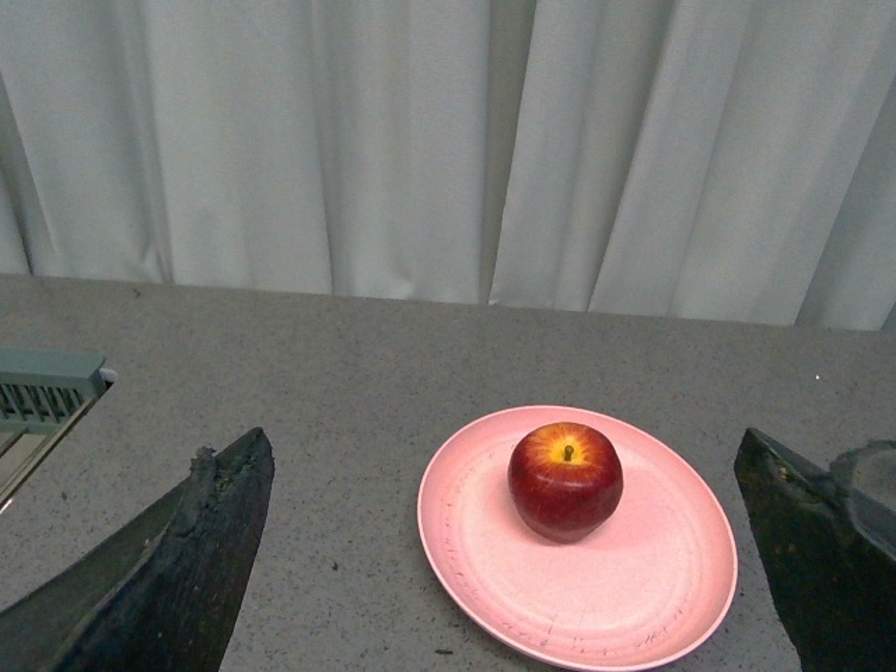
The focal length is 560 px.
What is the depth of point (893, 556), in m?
0.068
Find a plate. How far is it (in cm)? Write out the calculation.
Pixel: (633, 595)
Edge pixels: (429, 465), (724, 612)
Size in pixels = sqrt((724 - 429)^2 + (612 - 465)^2) = 330 px
True size: about 22.0 cm
Distance = focal length * true size / size in pixels = 560 * 22.0 / 330 = 37.3 cm
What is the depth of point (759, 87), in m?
0.564
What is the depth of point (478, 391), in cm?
56.1
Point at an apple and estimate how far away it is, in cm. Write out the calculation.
Pixel: (564, 469)
Edge pixels: (533, 431), (597, 527)
Size in pixels = sqrt((597 - 533)^2 + (527 - 431)^2) = 115 px
True size: about 7.7 cm
Distance = focal length * true size / size in pixels = 560 * 7.7 / 115 = 37.5 cm
